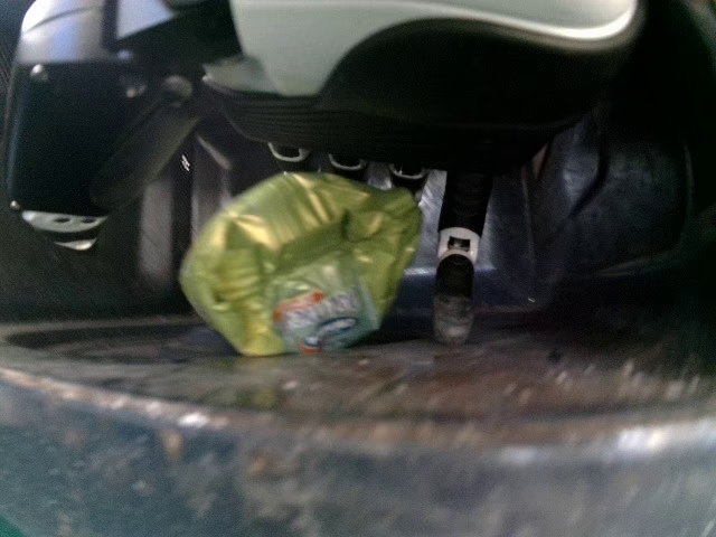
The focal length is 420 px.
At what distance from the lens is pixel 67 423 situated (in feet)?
0.155

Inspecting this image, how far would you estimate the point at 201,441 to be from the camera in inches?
1.66
